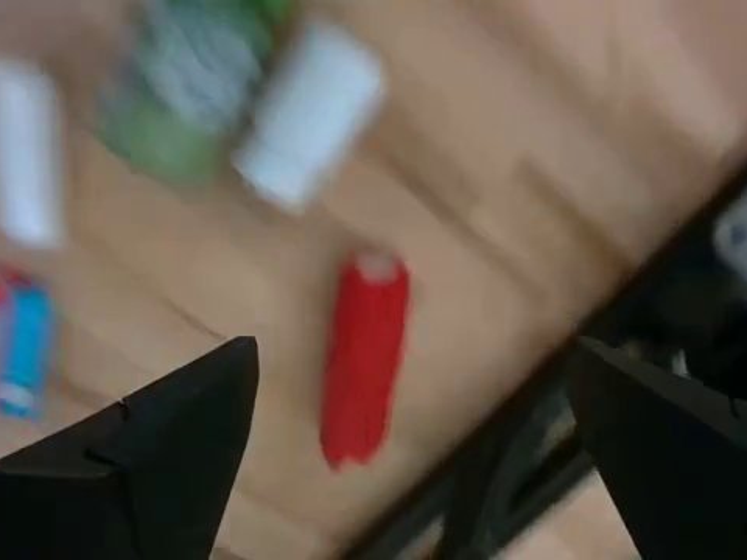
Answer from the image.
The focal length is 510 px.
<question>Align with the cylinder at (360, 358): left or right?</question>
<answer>left</answer>
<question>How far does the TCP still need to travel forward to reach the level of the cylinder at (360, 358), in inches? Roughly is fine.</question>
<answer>6 inches</answer>
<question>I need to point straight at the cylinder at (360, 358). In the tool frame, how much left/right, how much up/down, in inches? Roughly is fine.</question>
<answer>left: 1 inch, down: 3 inches</answer>
